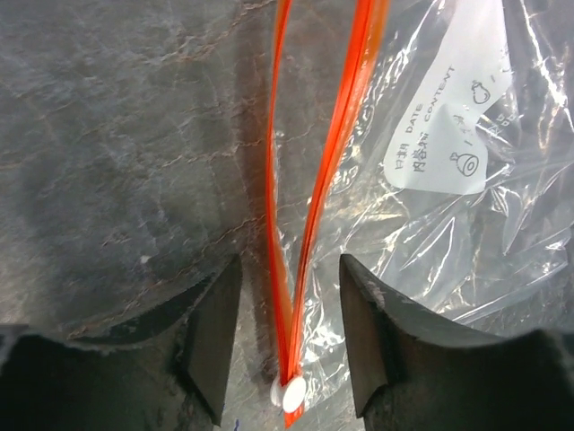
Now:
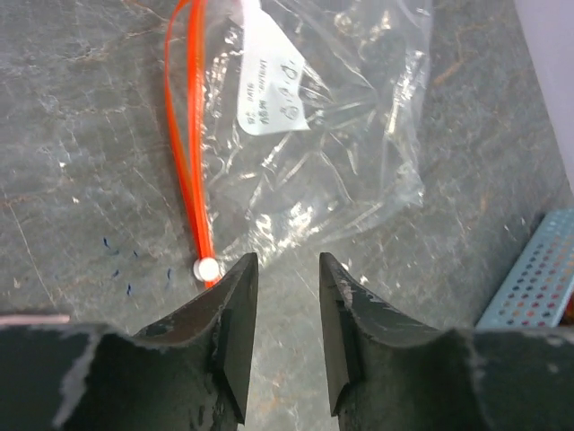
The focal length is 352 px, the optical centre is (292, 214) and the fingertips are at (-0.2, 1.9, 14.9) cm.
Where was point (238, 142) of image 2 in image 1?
[372, 198]
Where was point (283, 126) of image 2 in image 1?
[447, 182]
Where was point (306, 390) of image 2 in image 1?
out of view
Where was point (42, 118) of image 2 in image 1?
[111, 179]
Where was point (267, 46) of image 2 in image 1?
[470, 46]
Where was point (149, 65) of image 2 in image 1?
[271, 68]
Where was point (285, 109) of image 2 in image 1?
[458, 155]
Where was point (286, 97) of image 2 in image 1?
[463, 134]
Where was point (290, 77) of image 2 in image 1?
[475, 101]
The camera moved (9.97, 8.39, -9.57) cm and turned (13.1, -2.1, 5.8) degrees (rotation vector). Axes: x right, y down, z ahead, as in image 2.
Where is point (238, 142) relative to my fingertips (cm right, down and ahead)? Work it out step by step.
In image 1: (372, 198)
Lens distortion: small
Without the rotation = (372, 198) rotated by (-13.1, 2.1, -5.8) degrees = (389, 270)
Parallax in x = 389 − 238 = 151 px
Pixels from centre = 389 − 292 = 97 px
Depth = (focal length × move right − pixels from centre × move ahead) ÷ parallax = (352 × 9.97 − 97 × (-9.57)) ÷ 151 = (3509.44 − (-928.29)) ÷ 151 = 4437.73 ÷ 151 = 29.4 cm
Right of the camera = (x − centre x) × depth ÷ focal length = (238 − 292) × 29.4 ÷ 352 = -4.5 cm
Down from the camera = (y − centre y) × depth ÷ focal length = (142 − 214) × 29.4 ÷ 352 = -6.0 cm
Offset = (right, down, depth) − fingertips = (-4.5, -6.0, 29.4) − (-0.2, 1.9, 14.9) = (-4.3, -7.9, 14.5) cm
Between the fingers? no
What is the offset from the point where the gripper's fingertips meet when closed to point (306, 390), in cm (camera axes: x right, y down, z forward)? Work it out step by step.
In image 1: out of view, so can't triangulate
Depth by eye ≈ 28.5 cm
Right of the camera = (x − centre x) × depth ÷ focal length = (306 − 292) × 28.5 ÷ 352 = 1.1 cm
Down from the camera = (y − centre y) × depth ÷ focal length = (390 − 214) × 28.5 ÷ 352 = 14.2 cm
Offset = (right, down, depth) − fingertips = (1.1, 14.2, 28.5) − (-0.2, 1.9, 14.9) = (1.3, 12.3, 13.6) cm
Between the fingers? no
